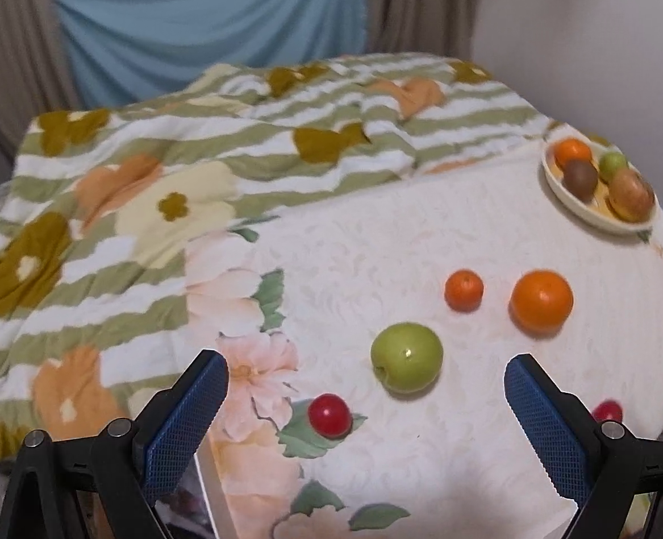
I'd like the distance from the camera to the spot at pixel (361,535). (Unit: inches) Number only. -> 7.8
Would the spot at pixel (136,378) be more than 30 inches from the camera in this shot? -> no
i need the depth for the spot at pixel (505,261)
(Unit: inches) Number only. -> 13.2
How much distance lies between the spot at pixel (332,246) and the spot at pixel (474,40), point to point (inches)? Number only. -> 55.5
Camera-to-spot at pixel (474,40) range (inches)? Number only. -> 46.8
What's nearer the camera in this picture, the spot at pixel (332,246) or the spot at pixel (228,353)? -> spot at pixel (228,353)
